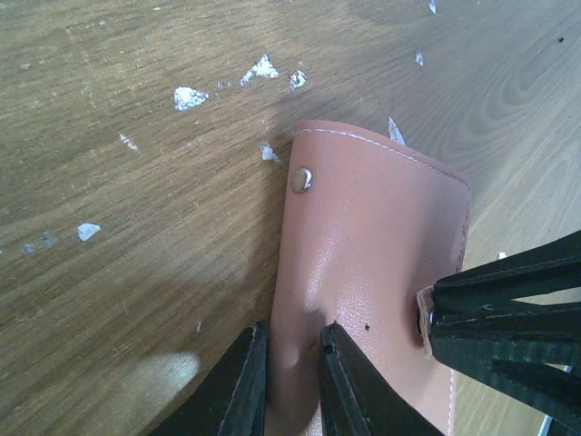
**Question:** Taking depth into account, what's the distance between the spot at (377,171) and the spot at (239,111)? A rough figure will do. Say it as you would aloud.
**Answer:** four centimetres

**Question:** I'm trying to tell which is farther from the camera, the spot at (312,369) or the spot at (35,231).
**Answer:** the spot at (312,369)

**Question:** What's the camera's distance to the spot at (276,205)? A rough figure will do. Say it as you would aloud.
**Answer:** ten centimetres

